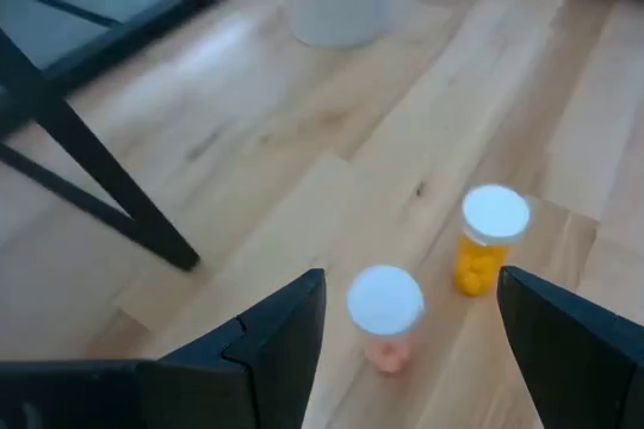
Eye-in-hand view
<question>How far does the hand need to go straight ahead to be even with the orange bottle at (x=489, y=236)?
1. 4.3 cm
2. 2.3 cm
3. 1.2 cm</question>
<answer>1.</answer>
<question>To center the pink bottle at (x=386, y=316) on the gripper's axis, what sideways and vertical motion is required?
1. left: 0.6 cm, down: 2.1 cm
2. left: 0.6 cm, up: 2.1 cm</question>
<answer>1.</answer>
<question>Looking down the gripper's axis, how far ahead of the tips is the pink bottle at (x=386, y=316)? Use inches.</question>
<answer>0.6 in.</answer>
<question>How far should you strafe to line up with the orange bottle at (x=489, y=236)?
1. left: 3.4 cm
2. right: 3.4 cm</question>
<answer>2.</answer>
